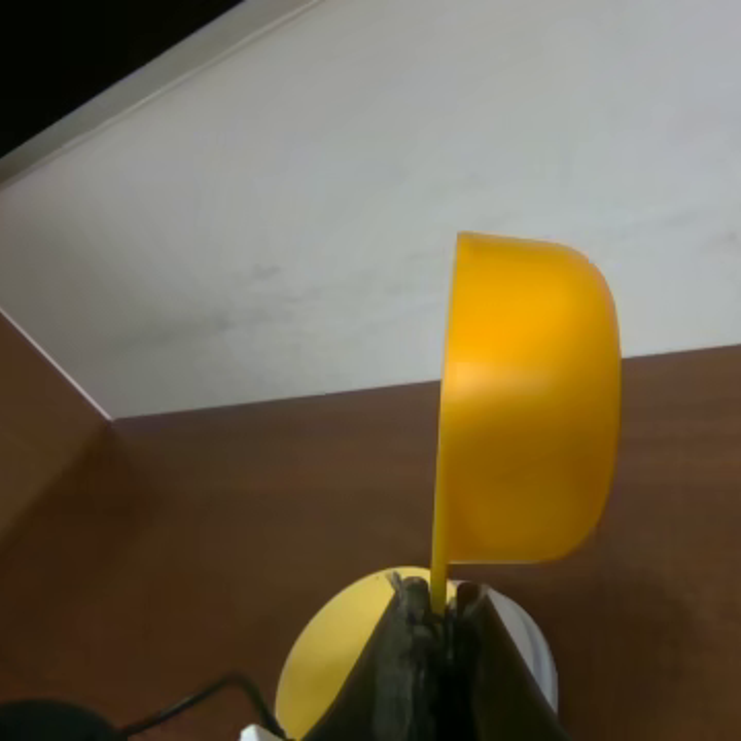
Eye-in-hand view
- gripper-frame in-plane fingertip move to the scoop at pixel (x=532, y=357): right by 1 cm, then up by 3 cm
